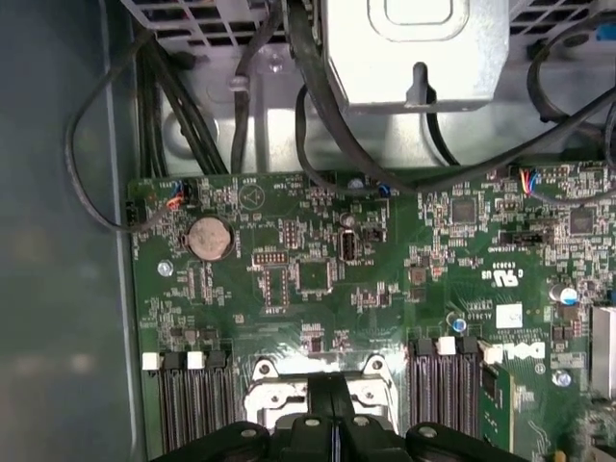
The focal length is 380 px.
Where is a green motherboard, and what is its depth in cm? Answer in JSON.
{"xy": [474, 283], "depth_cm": 18.7}
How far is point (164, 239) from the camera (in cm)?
18.6
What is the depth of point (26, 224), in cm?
12.2
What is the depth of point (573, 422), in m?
0.19
